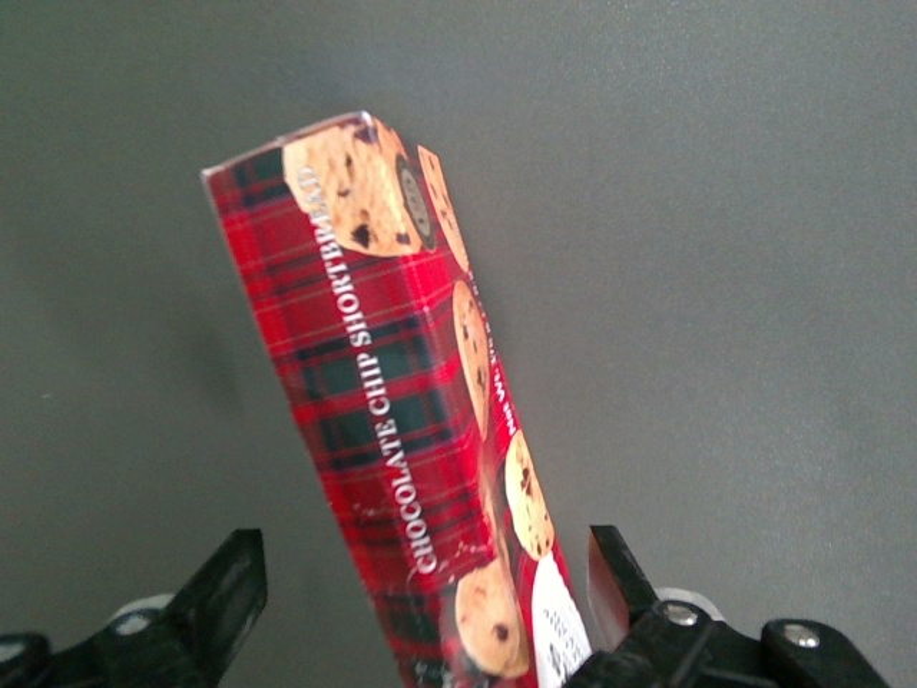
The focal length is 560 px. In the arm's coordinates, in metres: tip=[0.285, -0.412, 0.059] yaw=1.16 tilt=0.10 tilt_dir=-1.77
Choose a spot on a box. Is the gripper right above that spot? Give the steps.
Box: pixel (403, 416)
Going straight down, the gripper lands at: (421, 529)
Offset right in the picture ~ 0.004 m
Offset up in the picture ~ 0.046 m
Picture right, in the arm's axes = (cos(yaw), sin(yaw)) = (cos(1.16), sin(1.16)) = (0.399, 0.917)
Picture up, in the arm's axes = (-sin(yaw), cos(yaw)) = (-0.917, 0.399)
Move = offset right * picture right + offset up * picture up = 0.004 * (0.399, 0.917) + 0.046 * (-0.917, 0.399) = (-0.041, 0.022) m
New position = tip + move = (0.285, -0.412) + (-0.041, 0.022) = (0.244, -0.390) m
Length of the move = sqrt((-0.041)**2 + 0.022**2) = 0.047 m
Lined up (within 0.02 m)? 0.047 >= 0.02, so no
